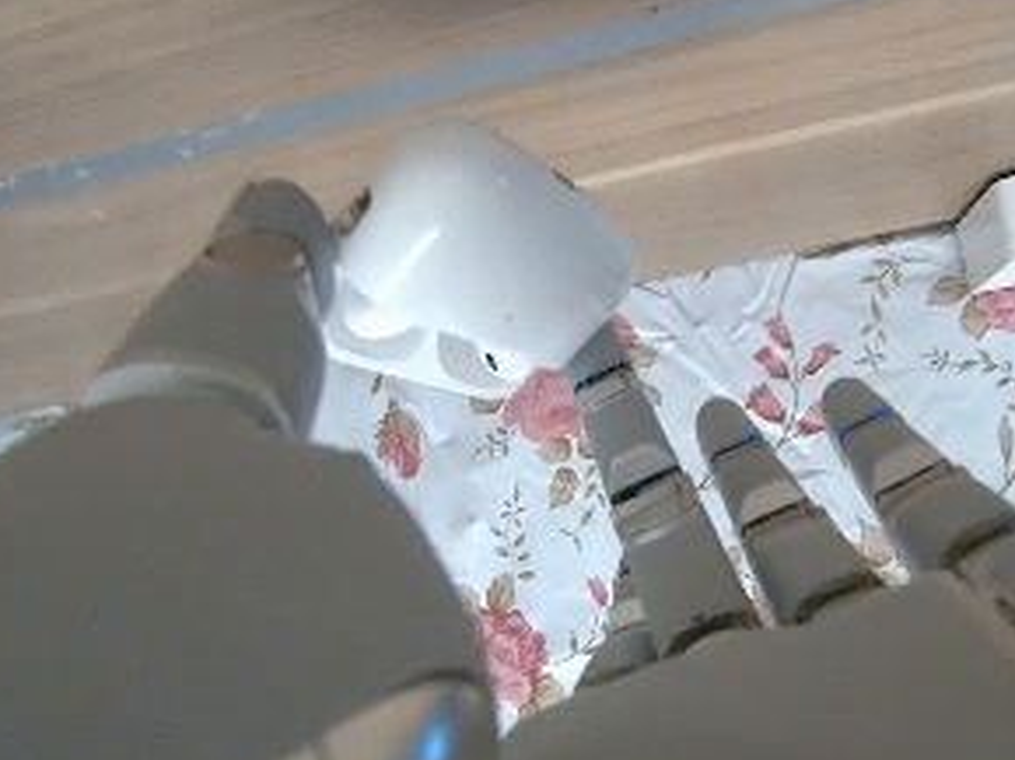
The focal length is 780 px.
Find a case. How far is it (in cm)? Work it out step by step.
Pixel: (474, 264)
Edges: (361, 218), (593, 334)
Apparent size = √((593 - 361)² + (334 - 218)²) = 259 px
Real size ≈ 4.5 cm
Distance = focal length · real size / apparent size = 780 · 4.5 / 259 = 13.6 cm
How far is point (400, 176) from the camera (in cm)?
11.6
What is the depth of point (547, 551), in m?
0.508
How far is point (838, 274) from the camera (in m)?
0.494
